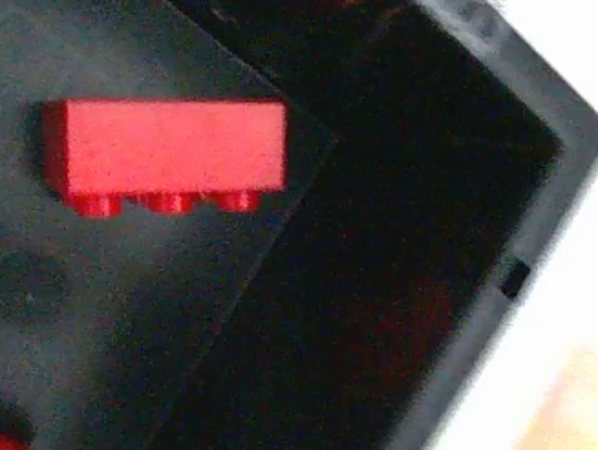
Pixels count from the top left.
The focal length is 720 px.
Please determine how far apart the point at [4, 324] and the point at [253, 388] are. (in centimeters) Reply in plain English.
About 6 cm, straight-line.
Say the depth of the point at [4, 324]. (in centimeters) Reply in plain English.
The depth is 17 cm.
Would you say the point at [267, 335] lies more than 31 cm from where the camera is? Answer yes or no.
No.
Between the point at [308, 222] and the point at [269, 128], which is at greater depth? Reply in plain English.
The point at [308, 222] is the farther one.
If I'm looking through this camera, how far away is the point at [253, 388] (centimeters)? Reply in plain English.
I'd say 17 cm.
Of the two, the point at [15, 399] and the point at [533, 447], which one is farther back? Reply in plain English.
It's the point at [533, 447].
